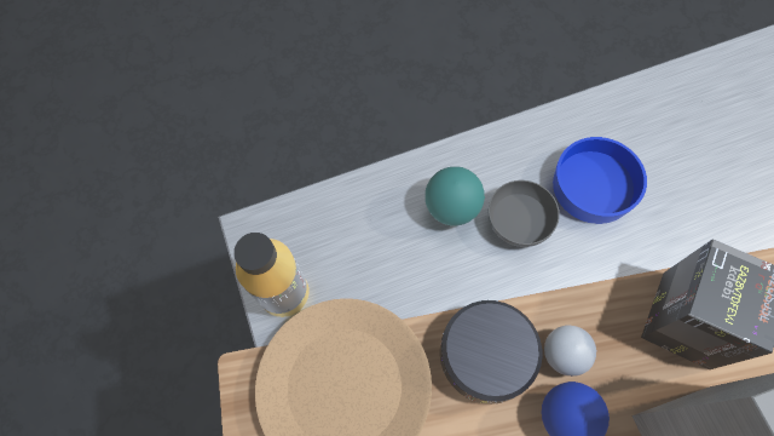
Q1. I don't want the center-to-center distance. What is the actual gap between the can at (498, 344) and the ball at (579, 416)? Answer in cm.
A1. 1.5 cm

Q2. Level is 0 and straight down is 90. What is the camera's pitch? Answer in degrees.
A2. 67 deg

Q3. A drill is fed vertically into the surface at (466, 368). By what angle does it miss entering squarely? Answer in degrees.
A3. 0 deg

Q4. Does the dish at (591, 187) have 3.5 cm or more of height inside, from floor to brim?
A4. No

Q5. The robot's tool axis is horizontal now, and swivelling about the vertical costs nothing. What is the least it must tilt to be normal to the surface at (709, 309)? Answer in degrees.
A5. 90 deg

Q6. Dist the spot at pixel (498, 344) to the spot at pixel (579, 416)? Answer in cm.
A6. 8.2 cm

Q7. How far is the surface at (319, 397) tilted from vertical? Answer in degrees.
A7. 90 deg

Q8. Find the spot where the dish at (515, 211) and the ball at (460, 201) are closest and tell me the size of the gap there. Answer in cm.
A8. 0.6 cm

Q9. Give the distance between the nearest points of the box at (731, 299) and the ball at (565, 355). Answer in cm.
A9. 5.1 cm

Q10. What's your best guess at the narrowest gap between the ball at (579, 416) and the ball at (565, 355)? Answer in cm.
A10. 0.5 cm

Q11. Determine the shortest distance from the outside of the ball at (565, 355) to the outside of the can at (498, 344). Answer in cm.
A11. 0.5 cm

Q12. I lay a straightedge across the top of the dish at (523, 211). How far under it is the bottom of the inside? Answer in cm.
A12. 1.8 cm

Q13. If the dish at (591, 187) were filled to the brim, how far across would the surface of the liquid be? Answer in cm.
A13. 8.0 cm

